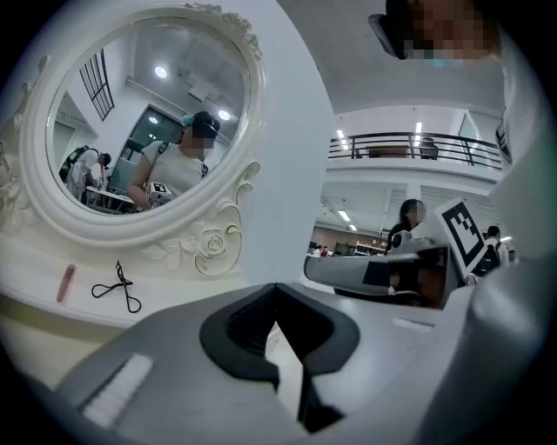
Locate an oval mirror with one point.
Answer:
[130, 122]

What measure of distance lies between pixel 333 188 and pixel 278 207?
3040mm

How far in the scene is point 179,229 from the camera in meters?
0.223

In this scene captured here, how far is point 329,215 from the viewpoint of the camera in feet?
13.911

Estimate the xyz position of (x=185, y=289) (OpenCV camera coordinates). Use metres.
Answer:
(-0.181, 0.138, 0.212)

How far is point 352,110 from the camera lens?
2.849 metres

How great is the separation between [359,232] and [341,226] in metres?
0.785

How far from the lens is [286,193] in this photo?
1.675 ft

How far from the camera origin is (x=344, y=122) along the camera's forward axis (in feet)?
10.374

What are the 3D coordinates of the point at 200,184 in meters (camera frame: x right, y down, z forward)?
(-0.151, -0.072, 0.235)

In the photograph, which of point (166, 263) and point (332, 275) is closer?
point (332, 275)

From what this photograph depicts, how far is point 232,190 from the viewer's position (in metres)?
0.297

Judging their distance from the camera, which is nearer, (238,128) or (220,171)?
(220,171)

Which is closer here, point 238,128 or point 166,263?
point 166,263

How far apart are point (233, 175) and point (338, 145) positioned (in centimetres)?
351.2

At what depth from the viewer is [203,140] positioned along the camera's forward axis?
251 millimetres

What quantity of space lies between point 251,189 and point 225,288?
25.3 centimetres

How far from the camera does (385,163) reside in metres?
1.907
